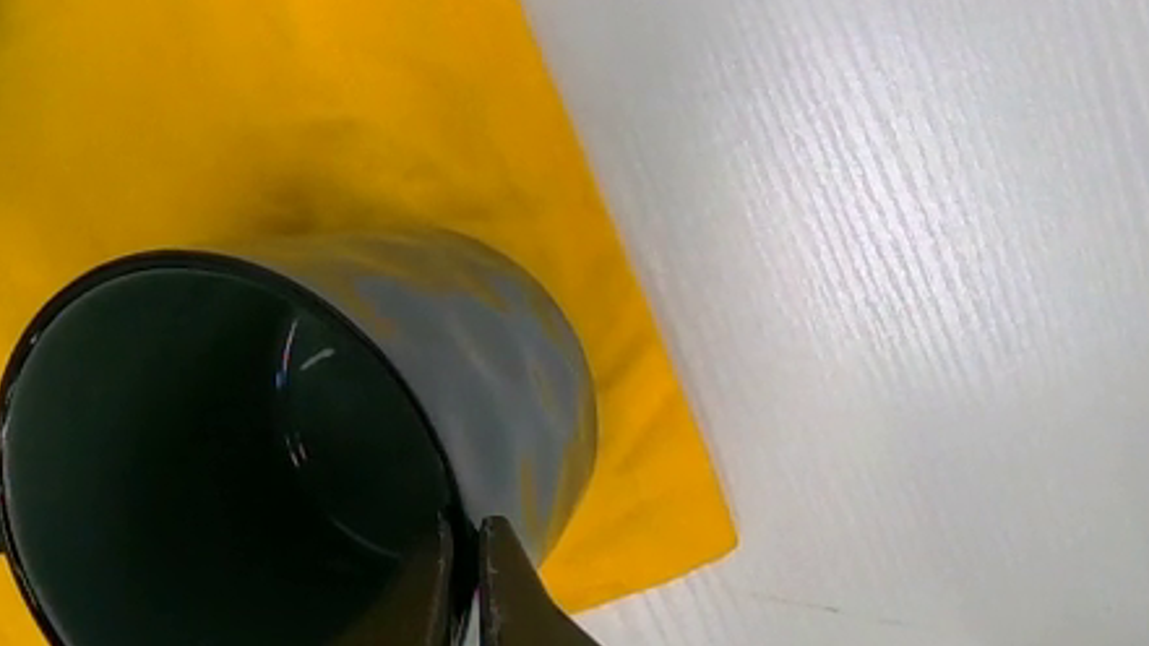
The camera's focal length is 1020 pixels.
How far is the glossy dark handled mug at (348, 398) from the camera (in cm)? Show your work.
Real size ≈ 12.2 cm
Edge pixels: (11, 565), (551, 299)
Size in pixels = √((551 − 11)² + (565 − 299)²) = 602 px
Depth = focal length × real size / size in pixels = 1020 × 12.2 / 602 = 20.7 cm
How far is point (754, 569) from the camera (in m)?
0.254
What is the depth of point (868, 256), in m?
0.235
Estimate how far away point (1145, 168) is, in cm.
22.7
